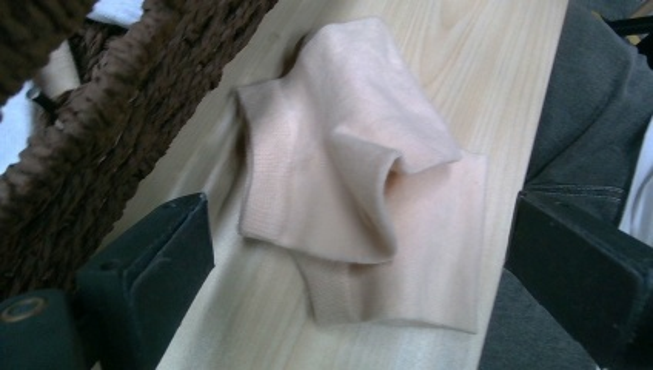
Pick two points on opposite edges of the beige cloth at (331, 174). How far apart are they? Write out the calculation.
True size ~ 10.7 cm
Edges: (248, 174), (484, 174)
Size in pixels = 484 - 248 = 236 px
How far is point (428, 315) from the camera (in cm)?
13.4
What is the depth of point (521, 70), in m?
0.197
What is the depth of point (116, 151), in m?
0.108
